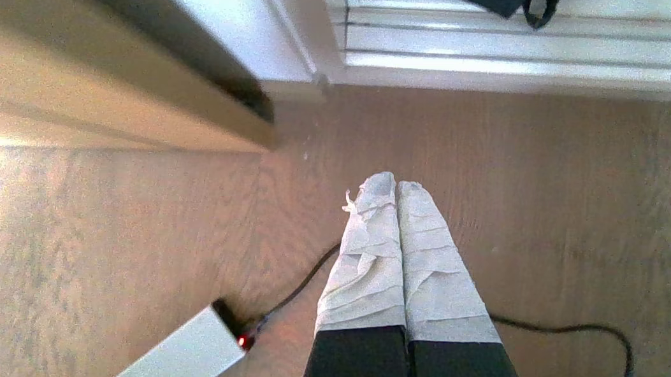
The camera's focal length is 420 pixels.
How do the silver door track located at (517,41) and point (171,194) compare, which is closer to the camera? silver door track located at (517,41)
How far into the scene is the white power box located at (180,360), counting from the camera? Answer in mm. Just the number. 673
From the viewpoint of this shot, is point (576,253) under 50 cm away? no
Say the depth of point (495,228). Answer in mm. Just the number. 683
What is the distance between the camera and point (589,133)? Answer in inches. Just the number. 26.7
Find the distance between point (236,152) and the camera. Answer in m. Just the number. 0.732
